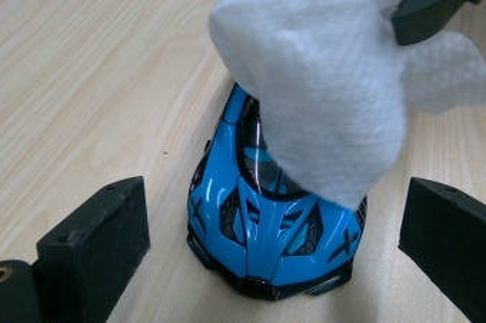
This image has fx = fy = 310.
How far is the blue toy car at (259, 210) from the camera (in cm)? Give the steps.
True size: about 7.2 cm
Edges: (203, 159), (341, 283)
Size in pixels = sqrt((341 - 203)^2 + (283 - 159)^2) = 186 px
Depth = focal length * true size / size in pixels = 310 * 7.2 / 186 = 12.0 cm
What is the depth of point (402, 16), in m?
0.086
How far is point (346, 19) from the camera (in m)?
0.089
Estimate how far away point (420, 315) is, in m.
0.115
